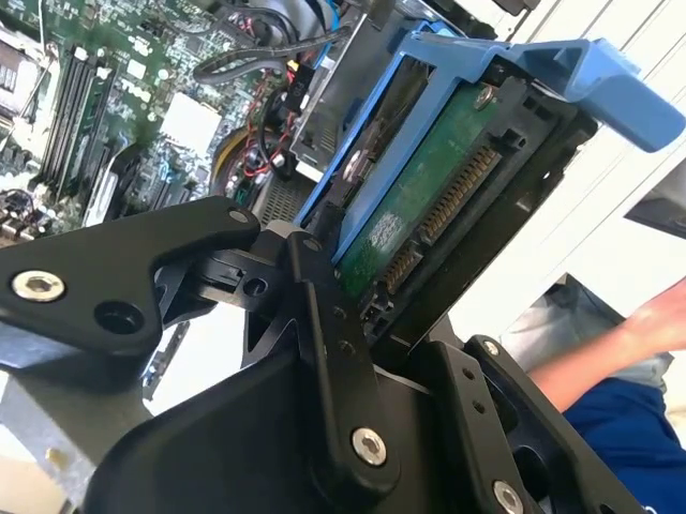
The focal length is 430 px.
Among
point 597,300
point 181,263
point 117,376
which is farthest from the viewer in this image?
point 597,300

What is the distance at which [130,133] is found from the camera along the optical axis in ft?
1.348

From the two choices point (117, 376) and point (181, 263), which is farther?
point (181, 263)

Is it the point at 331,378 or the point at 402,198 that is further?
the point at 402,198

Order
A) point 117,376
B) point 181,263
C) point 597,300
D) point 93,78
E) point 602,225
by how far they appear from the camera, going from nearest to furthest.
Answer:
point 117,376 < point 181,263 < point 93,78 < point 602,225 < point 597,300

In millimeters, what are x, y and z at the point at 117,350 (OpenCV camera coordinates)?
(-33, 14, 62)

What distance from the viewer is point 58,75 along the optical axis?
38.2 centimetres

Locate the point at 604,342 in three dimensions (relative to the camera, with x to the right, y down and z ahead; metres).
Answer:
(0.439, 0.146, 0.702)

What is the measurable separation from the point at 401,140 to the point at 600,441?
839mm

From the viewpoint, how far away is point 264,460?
6.3cm

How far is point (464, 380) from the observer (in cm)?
9.6

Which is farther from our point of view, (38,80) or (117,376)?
(38,80)

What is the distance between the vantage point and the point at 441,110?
113 mm

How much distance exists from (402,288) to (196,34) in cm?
35.5

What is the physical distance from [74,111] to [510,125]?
42.2cm

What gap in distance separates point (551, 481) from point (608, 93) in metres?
0.081

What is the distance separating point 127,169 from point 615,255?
0.642 metres

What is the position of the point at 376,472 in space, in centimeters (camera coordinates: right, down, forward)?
(0.5, 3.2, 6.1)

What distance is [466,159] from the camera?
9.5 cm

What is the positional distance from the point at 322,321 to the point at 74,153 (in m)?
0.421

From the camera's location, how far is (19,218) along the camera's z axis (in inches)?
17.74

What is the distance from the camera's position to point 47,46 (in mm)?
372

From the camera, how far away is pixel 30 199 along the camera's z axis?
0.442 m
